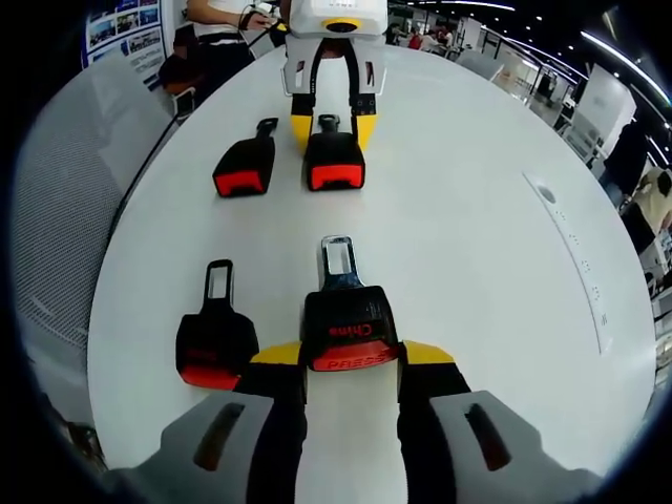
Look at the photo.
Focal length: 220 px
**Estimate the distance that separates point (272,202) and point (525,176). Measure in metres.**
roughly 0.361 meters

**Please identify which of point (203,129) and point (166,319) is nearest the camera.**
point (166,319)

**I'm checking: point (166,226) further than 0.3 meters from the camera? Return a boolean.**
false

